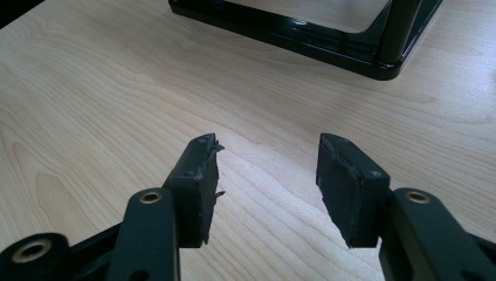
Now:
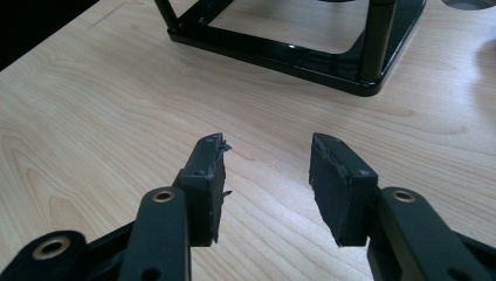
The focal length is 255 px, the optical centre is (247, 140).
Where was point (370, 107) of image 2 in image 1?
[387, 91]
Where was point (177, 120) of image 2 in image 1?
[176, 97]
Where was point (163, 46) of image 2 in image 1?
[163, 18]
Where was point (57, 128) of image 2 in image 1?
[47, 100]
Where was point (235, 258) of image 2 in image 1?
[236, 246]
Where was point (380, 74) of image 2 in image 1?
[401, 57]
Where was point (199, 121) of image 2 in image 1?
[201, 99]
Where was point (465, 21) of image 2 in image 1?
[495, 3]
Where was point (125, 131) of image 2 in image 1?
[120, 107]
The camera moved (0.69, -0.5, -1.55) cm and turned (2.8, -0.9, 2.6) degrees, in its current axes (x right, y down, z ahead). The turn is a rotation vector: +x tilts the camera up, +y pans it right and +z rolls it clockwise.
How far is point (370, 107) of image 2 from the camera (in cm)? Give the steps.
Match in image 1: (387, 91)
Lens distortion: small
Corrected for the turn = (387, 91) rotated by (-2.8, 0.9, -2.6) degrees = (389, 97)
Shift in x = 389 − 370 = 19 px
Pixels from centre = 389 − 247 = 142 px
Depth = (focal length × move right − pixels from centre × move ahead) / shift = (255 × 0.69 − 142 × (-1.55)) / 19 = (175.95 − (-220.1)) / 19 = 396.05 / 19 = 20.8 cm
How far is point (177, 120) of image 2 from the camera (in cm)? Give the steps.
Match in image 1: (176, 97)
Lens distortion: small
Corrected for the turn = (176, 97) rotated by (-2.8, 0.9, -2.6) degrees = (179, 113)
Shift in y = 113 − 120 = -7 px, too small to triangulate
Depth ≈ 25.2 cm
